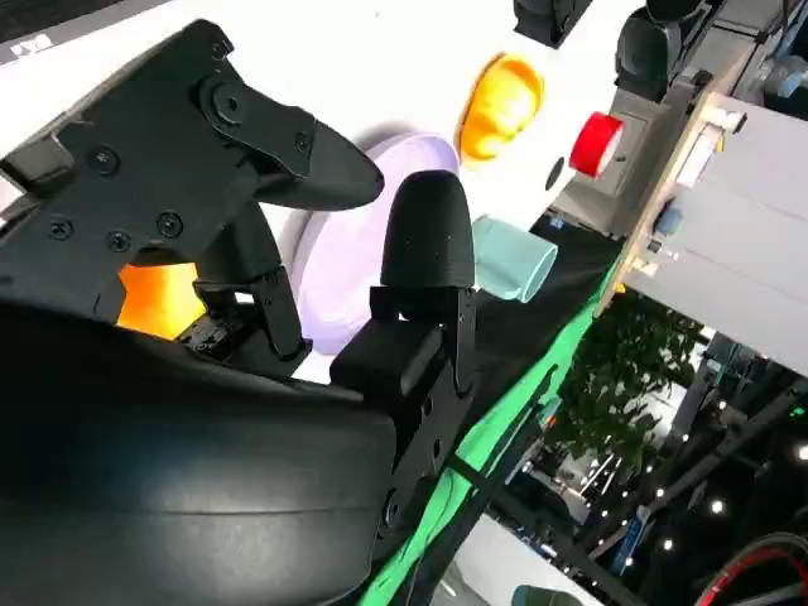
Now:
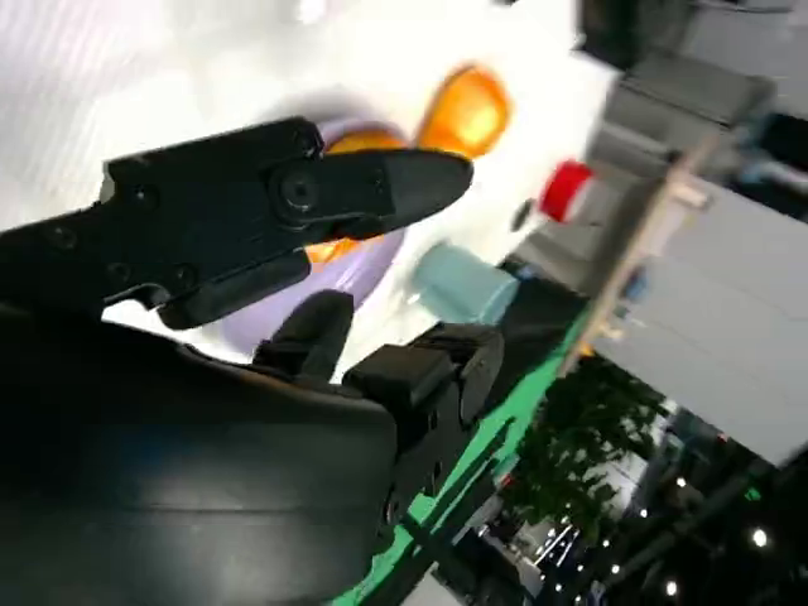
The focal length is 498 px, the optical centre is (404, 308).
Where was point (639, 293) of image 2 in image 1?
[671, 224]
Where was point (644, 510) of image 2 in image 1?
[686, 435]
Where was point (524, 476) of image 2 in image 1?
[566, 412]
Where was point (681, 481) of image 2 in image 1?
[722, 404]
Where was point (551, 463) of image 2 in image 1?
[591, 400]
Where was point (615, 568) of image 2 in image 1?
[660, 492]
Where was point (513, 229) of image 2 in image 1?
[547, 188]
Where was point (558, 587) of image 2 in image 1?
[604, 513]
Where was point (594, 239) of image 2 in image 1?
[622, 176]
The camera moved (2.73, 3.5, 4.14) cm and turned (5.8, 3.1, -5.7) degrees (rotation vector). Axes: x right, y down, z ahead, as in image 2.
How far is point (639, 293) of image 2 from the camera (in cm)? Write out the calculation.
Match in image 1: (671, 224)
Lens distortion: small
Without the rotation = (671, 224) rotated by (-5.8, -3.1, 5.7) degrees = (639, 301)
Parallax in y = 301 - 293 = 8 px, too small to triangulate
Estimated depth ~ 213.9 cm
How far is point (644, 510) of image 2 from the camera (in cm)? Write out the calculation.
Match in image 1: (686, 435)
Lens distortion: small
Without the rotation = (686, 435) rotated by (-5.8, -3.1, 5.7) degrees = (644, 512)
Parallax in y = 512 - 510 = 2 px, too small to triangulate
Estimated depth ~ 421.7 cm
